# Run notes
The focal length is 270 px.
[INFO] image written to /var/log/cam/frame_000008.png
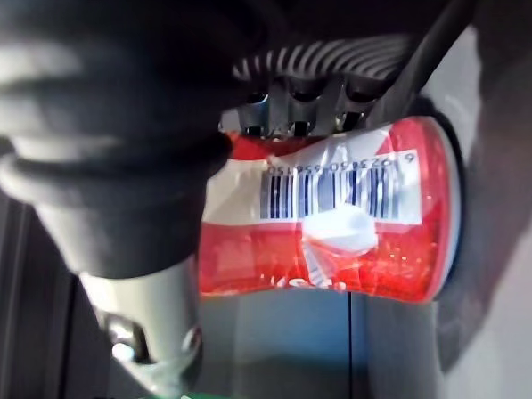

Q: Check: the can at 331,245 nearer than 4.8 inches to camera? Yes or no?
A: yes
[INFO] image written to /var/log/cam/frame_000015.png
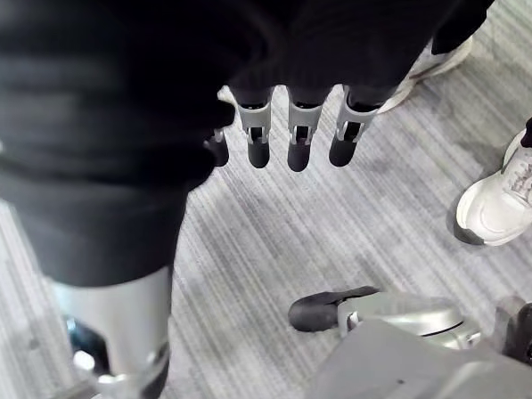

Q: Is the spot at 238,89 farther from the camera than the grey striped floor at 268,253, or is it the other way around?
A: the grey striped floor at 268,253
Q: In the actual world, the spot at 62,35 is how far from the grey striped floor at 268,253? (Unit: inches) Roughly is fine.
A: roughly 22 inches
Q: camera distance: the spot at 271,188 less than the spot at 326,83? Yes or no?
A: no
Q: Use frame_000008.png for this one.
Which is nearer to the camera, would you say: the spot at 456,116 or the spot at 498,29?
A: the spot at 498,29
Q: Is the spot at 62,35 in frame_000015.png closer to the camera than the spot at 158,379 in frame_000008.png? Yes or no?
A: yes
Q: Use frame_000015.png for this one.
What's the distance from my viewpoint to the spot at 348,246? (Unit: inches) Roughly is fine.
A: roughly 22 inches
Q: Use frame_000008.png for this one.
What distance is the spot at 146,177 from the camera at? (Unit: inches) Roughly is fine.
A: roughly 2 inches
